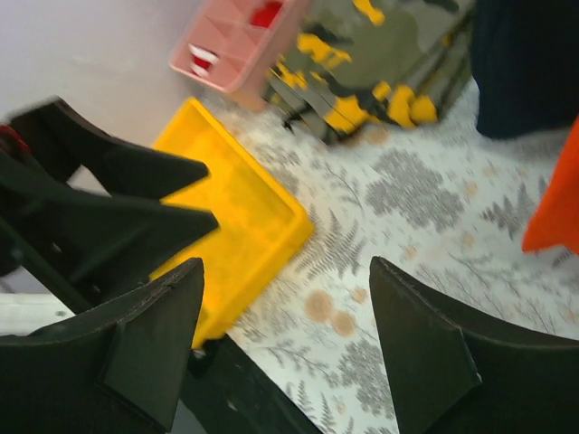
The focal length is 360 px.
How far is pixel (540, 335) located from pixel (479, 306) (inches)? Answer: Looks like 12.7 inches.
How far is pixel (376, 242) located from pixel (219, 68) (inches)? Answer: Looks like 16.5 inches.
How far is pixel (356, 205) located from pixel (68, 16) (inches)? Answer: Looks like 21.5 inches.
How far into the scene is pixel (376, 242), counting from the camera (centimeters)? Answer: Maybe 43.4 centimeters.
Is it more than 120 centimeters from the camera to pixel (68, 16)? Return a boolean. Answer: False
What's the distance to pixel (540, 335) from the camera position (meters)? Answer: Looks like 0.071 meters.
